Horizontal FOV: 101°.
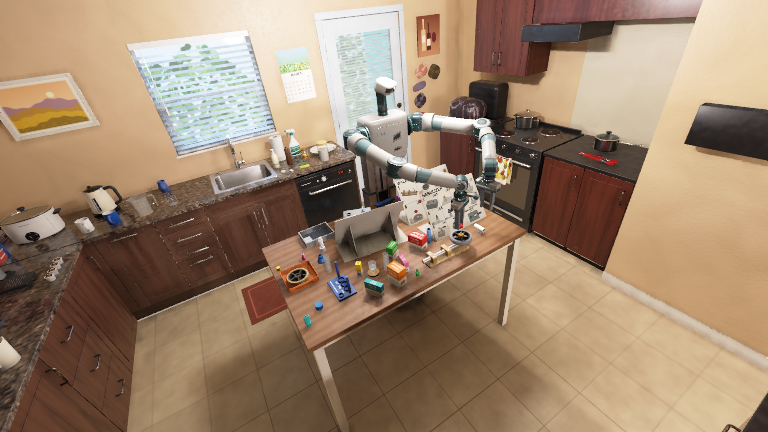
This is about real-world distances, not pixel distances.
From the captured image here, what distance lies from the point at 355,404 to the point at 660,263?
2.292m

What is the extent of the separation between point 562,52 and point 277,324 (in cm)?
345.3

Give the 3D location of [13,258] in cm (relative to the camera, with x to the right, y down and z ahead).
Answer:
(-247.9, 28.4, 212.4)

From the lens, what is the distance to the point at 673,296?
222.8cm

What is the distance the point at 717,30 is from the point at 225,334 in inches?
143.57

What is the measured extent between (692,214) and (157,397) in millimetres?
3678

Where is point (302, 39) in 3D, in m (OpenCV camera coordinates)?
(-0.764, -1.655, 2.977)

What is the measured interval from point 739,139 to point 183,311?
399.1 cm

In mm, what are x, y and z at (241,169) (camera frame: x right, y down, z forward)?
(-1377, -449, 3068)

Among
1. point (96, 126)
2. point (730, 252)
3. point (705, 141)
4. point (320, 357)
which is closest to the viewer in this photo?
point (320, 357)

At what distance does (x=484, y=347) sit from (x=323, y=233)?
54.23 inches

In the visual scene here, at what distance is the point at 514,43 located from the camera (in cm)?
290.9

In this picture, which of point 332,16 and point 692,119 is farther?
point 332,16

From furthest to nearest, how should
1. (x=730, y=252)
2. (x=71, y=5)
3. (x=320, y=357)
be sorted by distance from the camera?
(x=71, y=5), (x=730, y=252), (x=320, y=357)

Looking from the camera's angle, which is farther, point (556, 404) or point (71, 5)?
point (71, 5)

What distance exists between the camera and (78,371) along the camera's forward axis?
169.2cm

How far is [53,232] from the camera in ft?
7.612

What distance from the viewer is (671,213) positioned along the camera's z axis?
2.063 m

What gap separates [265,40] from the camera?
2.827 metres

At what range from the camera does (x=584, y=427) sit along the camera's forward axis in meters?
1.765

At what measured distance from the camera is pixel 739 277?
74.13 inches

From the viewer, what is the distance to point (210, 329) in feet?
8.572
